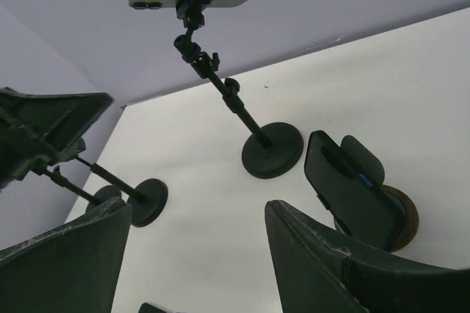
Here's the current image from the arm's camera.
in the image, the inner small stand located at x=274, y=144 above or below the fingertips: above
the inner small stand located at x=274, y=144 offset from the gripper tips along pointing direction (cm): 28
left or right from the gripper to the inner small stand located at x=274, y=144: right
